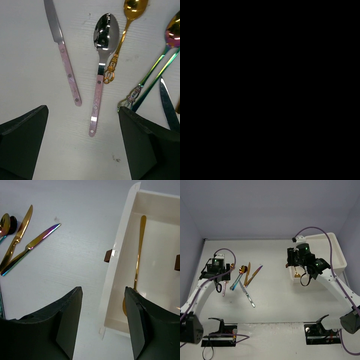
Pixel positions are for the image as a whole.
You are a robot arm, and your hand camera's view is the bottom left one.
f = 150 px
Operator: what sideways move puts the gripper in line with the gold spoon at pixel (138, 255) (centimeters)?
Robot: That's 7.5 cm right.
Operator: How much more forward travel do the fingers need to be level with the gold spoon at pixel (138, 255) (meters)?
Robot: The gold spoon at pixel (138, 255): 0.144 m.
